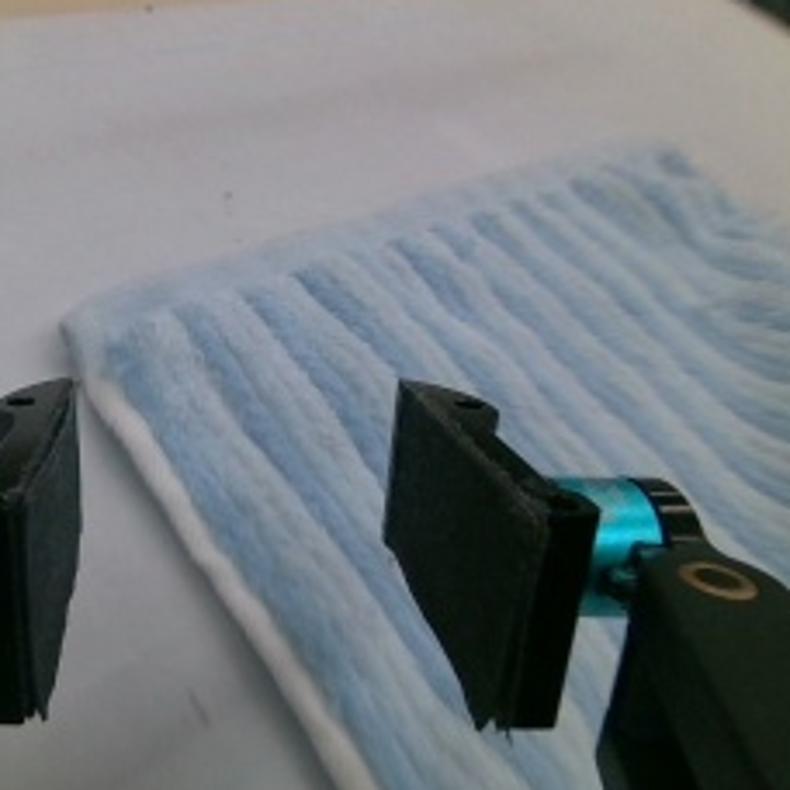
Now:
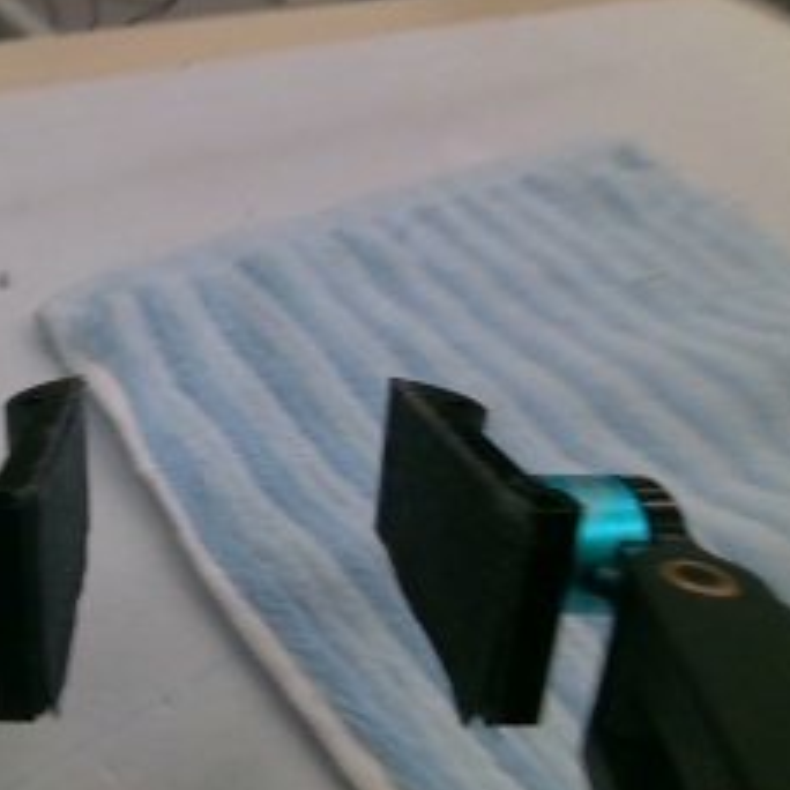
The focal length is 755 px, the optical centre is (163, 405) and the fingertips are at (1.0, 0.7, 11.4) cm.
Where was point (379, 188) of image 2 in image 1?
[414, 187]
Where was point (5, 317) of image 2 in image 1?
out of view
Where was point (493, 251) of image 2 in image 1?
[557, 267]
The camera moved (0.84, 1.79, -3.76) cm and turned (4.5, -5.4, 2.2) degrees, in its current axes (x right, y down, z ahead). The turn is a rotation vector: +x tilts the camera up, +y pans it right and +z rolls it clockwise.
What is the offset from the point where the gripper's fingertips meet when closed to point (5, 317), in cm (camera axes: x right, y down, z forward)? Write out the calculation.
Same point in image 1: out of view, so can't triangulate
Estimated depth: about 19.4 cm
Right of the camera = (x - centre x) * depth / focal length = (5 - 163) * 19.4 / 755 = -4.1 cm
Down from the camera = (y - centre y) * depth / focal length = (317 - 405) * 19.4 / 755 = -2.3 cm
Offset = (right, down, depth) - fingertips = (-4.1, -2.3, 19.4) - (1.0, 0.7, 11.4) = (-5.1, -3.0, 8.0) cm
Between the fingers? no
